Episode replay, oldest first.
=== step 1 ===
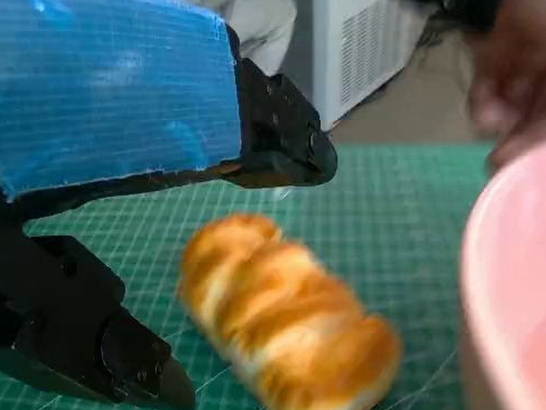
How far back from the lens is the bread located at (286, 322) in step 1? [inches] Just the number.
6.3
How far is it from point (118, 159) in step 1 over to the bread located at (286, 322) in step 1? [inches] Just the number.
4.4
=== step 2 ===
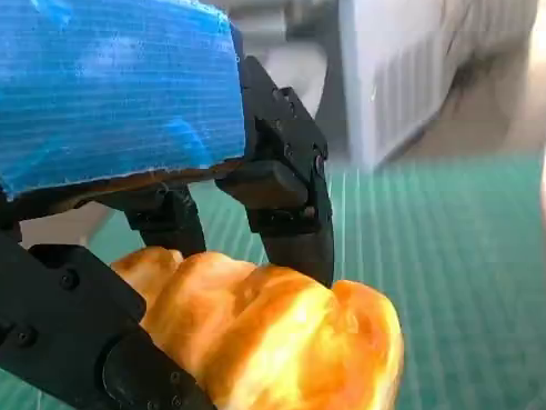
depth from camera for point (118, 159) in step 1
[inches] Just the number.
2.5
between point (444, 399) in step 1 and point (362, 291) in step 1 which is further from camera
point (362, 291) in step 1
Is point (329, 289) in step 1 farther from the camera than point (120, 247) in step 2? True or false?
false
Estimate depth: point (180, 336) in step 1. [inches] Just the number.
8.6
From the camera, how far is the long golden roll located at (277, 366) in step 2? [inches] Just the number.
4.5
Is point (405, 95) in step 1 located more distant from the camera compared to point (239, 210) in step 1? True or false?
true
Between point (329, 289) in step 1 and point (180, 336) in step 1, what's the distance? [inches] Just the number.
3.5
